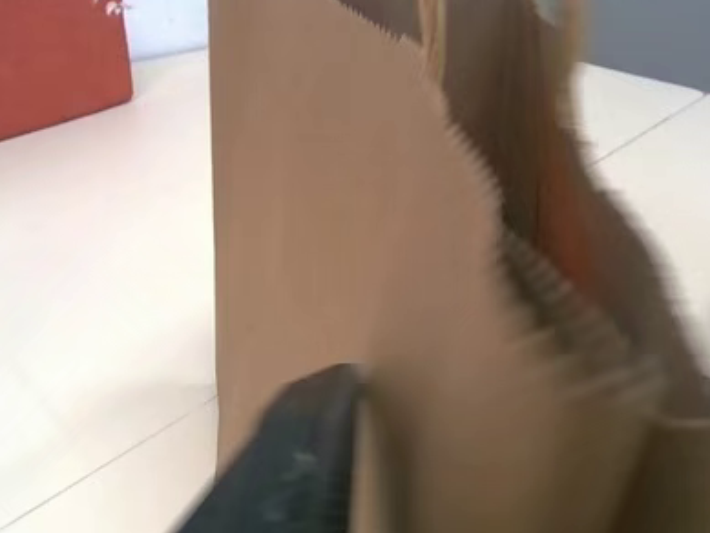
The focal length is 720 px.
- Determine whether the point at (148, 455) or the point at (26, 44) is closer to the camera.
- the point at (148, 455)
- Determine whether the point at (216, 504) or the point at (17, 349) is closer to the camera.
- the point at (216, 504)
- Determine whether the point at (396, 375) or the point at (108, 39) is closer to the camera.
- the point at (396, 375)
- Judging from the image, how far is the point at (396, 375) from the point at (108, 39)? A rough figure will do.
- approx. 558 millimetres
- Is the point at (342, 497) nearer than 50 millimetres to the camera or not? Return a boolean.
- false
